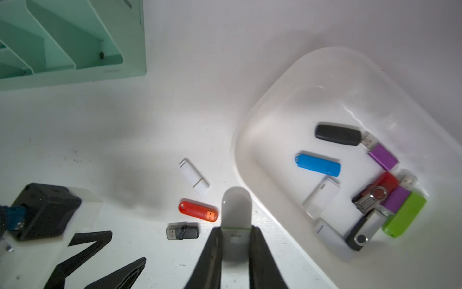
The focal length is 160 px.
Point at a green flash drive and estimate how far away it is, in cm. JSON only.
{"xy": [398, 222], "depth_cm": 19.8}
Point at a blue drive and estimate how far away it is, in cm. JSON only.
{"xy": [315, 164], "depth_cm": 21.1}
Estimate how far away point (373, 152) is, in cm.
19.9
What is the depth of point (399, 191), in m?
0.196
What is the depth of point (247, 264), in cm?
8.6
